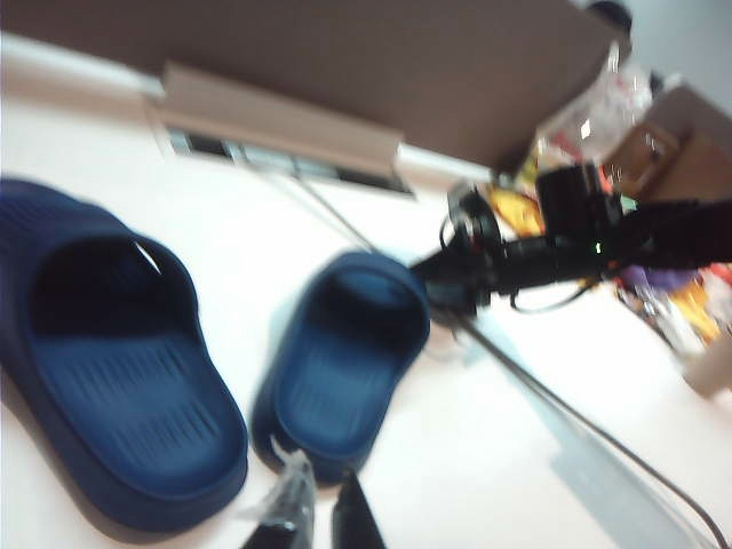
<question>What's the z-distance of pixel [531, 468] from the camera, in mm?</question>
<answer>That's 452 mm.</answer>
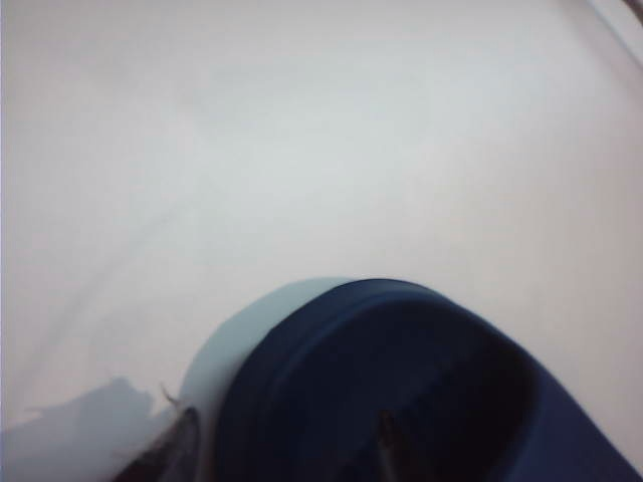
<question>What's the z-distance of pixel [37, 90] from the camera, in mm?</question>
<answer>That's 127 mm.</answer>
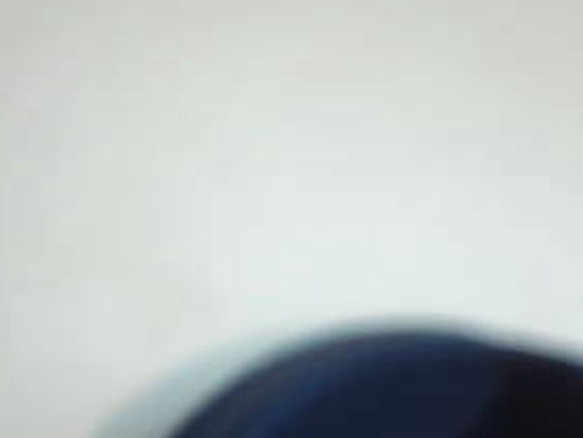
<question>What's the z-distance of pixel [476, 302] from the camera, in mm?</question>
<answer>That's 186 mm.</answer>
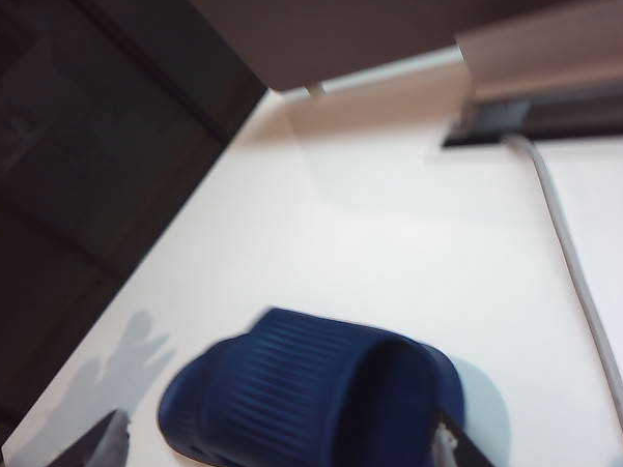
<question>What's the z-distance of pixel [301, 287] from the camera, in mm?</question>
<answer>That's 489 mm.</answer>
